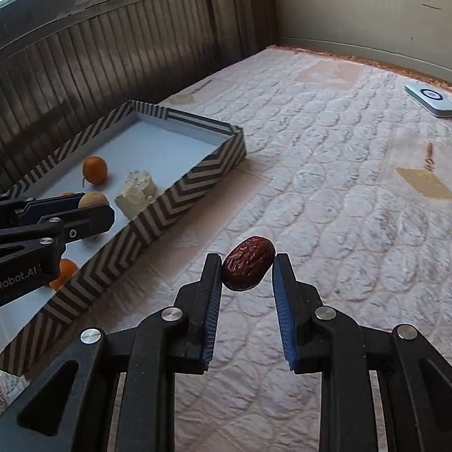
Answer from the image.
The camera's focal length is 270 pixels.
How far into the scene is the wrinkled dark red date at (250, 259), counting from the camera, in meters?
0.115 m
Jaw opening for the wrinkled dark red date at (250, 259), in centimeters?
1.8 cm
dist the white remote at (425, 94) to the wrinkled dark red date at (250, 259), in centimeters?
41.2 cm
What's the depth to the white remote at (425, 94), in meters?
0.337 m
